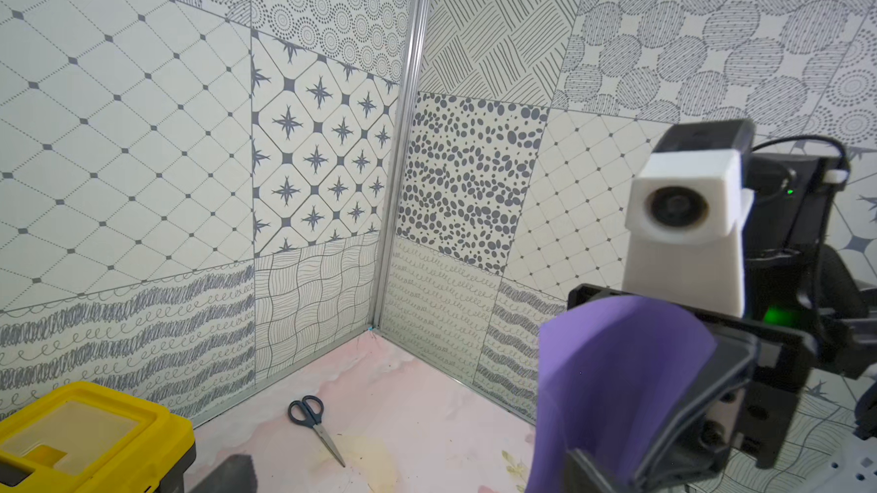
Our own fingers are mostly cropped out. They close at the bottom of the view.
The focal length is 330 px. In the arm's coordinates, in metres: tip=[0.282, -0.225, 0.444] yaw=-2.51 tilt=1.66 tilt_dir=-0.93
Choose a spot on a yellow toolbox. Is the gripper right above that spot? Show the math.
Yellow toolbox: pixel (43, 457)
Going straight down, the gripper lands: below the image
Error right in the image ≈ -0.341 m
Error up in the image ≈ 0.176 m
Image right, in the arm's axes = (cos(yaw), sin(yaw)) = (cos(-2.51), sin(-2.51)) = (-0.807, -0.590)
Image up, in the arm's axes = (-sin(yaw), cos(yaw)) = (0.590, -0.807)
Move = error right × image right + error up × image up = -0.341 × (-0.807, -0.590) + 0.176 × (0.590, -0.807) = (0.379, 0.059) m
Target = tip + move = (0.282, -0.225) + (0.379, 0.059) = (0.661, -0.166) m
Length of the move = √(0.379² + 0.059²) = 0.384 m
Lined up (within 0.02 m)? 0.384 ≥ 0.02, so no
